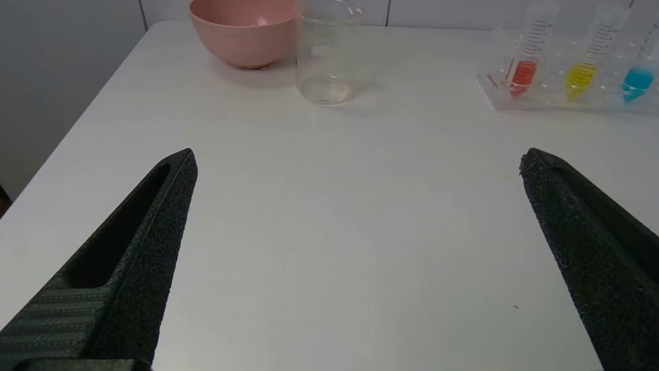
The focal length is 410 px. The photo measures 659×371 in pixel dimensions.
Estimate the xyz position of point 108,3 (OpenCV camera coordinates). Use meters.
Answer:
(-0.356, -0.293, 0.649)

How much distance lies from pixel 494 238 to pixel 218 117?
1.039 ft

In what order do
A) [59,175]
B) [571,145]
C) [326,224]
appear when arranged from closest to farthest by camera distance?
1. [326,224]
2. [59,175]
3. [571,145]

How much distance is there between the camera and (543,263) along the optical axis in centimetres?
33.7

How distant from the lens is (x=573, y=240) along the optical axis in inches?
3.75

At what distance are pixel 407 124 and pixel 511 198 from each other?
0.14m

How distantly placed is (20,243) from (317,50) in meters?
0.33

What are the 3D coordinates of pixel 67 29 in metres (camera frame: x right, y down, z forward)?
(-0.440, -0.262, 0.676)

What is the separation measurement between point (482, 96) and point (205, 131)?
34.0 centimetres

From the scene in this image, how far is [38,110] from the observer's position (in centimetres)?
79.0

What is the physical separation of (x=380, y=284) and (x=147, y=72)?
416 mm

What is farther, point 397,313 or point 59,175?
point 59,175

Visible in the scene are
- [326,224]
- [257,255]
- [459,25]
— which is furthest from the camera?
[459,25]

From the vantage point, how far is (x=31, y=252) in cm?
32.6

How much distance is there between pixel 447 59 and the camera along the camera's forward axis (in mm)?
582

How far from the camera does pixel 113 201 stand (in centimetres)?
36.9

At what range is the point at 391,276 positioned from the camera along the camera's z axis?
0.32 metres

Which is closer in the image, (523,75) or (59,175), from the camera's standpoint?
(59,175)

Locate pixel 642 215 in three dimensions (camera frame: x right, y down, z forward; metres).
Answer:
(0.290, 0.028, 0.381)

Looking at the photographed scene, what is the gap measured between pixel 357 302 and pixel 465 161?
20.4cm

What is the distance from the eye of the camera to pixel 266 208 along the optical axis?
0.37m

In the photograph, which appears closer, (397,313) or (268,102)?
(397,313)

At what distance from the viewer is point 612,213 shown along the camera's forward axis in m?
0.09
